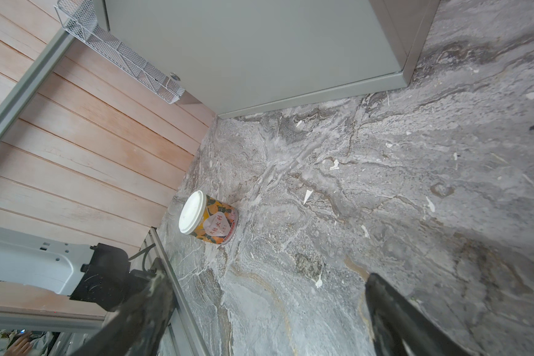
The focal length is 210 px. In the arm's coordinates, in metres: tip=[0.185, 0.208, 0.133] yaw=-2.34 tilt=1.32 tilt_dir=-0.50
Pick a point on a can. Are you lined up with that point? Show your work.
Can: at (207, 221)
Spot straight below the gripper: (377, 317)
Gap right in the image ≈ -0.187 m
Gap up in the image ≈ 0.129 m
Image right, in the arm's axes = (cos(yaw), sin(yaw)) = (cos(-2.34), sin(-2.34)) = (-0.696, -0.718)
Image up, in the arm's axes = (-sin(yaw), cos(yaw)) = (0.718, -0.696)
Move = gap right × image right + gap up × image up = -0.187 × (-0.696, -0.718) + 0.129 × (0.718, -0.696) = (0.223, 0.044) m
Goal = tip + move = (0.185, 0.208) + (0.223, 0.044) = (0.408, 0.252) m
Distance to move = √(0.223² + 0.044²) = 0.227 m
Lined up (within 0.02 m)? 0.227 ≥ 0.02, so no
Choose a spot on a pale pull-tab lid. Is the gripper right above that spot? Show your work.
Pale pull-tab lid: at (193, 209)
Spot straight below the gripper: (377, 317)
Gap right in the image ≈ -0.200 m
Gap up in the image ≈ 0.145 m
Image right, in the arm's axes = (cos(yaw), sin(yaw)) = (cos(-2.34), sin(-2.34)) = (-0.696, -0.718)
Image up, in the arm's axes = (-sin(yaw), cos(yaw)) = (0.718, -0.696)
Move = gap right × image right + gap up × image up = -0.200 × (-0.696, -0.718) + 0.145 × (0.718, -0.696) = (0.243, 0.043) m
Goal = tip + move = (0.185, 0.208) + (0.243, 0.043) = (0.428, 0.251) m
Distance to move = √(0.243² + 0.043²) = 0.247 m
Lined up (within 0.02 m)? 0.247 ≥ 0.02, so no
